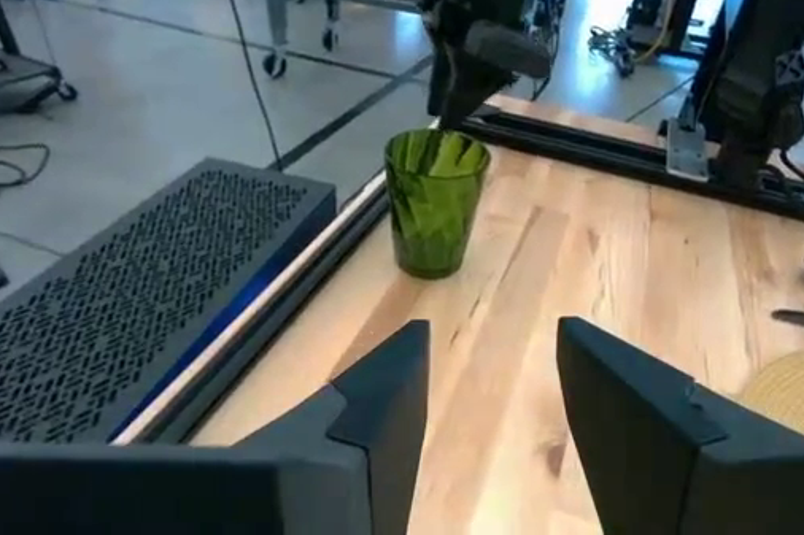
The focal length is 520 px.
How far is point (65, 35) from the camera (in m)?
2.95
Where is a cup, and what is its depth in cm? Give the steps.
Pixel: (432, 202)
Endpoints: (391, 203), (477, 203)
Span in the image = 477 - 391 = 86 px
True span ≈ 7.4 cm
Depth = focal length * true span / span in the image = 520 * 7.4 / 86 = 44.7 cm
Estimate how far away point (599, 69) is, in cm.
340.8
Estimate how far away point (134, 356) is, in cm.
56.1
